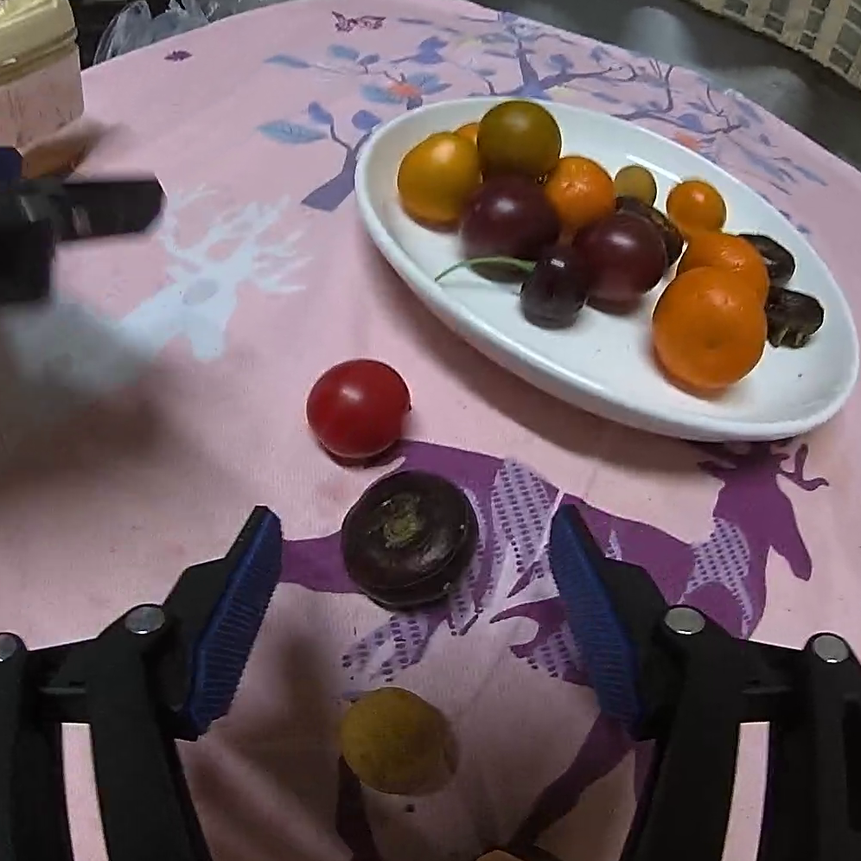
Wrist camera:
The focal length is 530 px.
Tell me how far into the scene the orange @ [709, 316] sits, measured from the camera. (in centimeters) Reply in plain English. Approximately 16.7 centimeters.
Let's figure out how wide the red tomato is. (in centimeters) Reply in plain English. I'd say 3.1 centimeters.
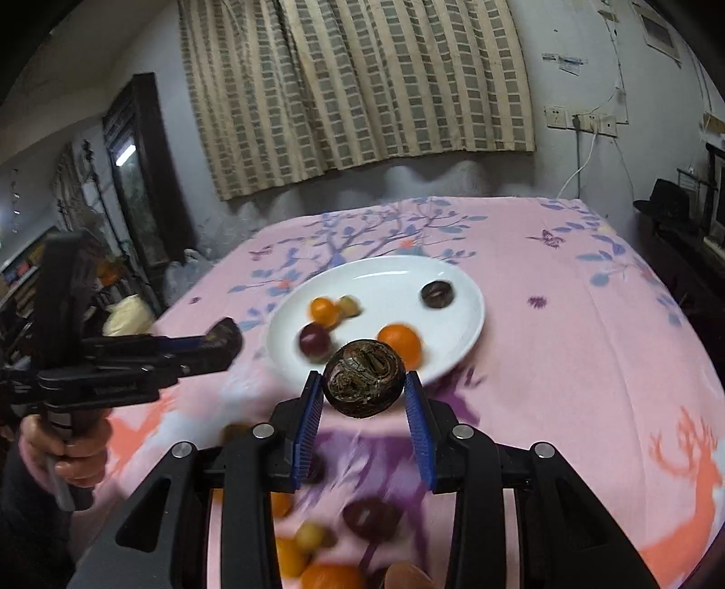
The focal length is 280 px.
Tell me how far into the scene the dark fruit @ [363, 379] sits, measured from the camera. (in centimeters) Reply in plain English. Approximately 10.9 centimeters.
Let's figure out how wide the dark fruit @ [363, 379] is. (in centimeters) Reply in plain English. I'd say 3.6 centimeters.
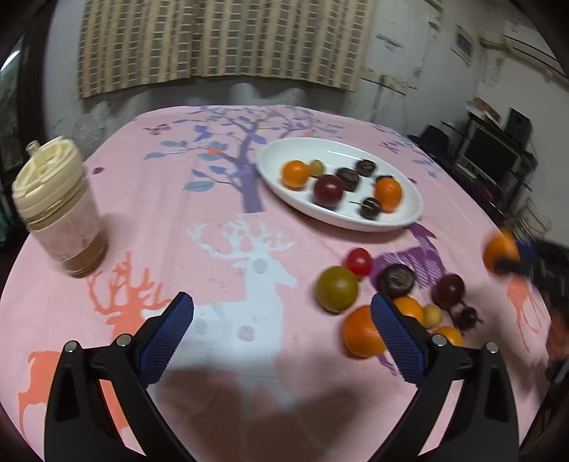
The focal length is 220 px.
Tell me how far into the scene the red tomato sits, measured from the camera. (in centimeters) Reply in plain English. Approximately 19.4 centimeters.
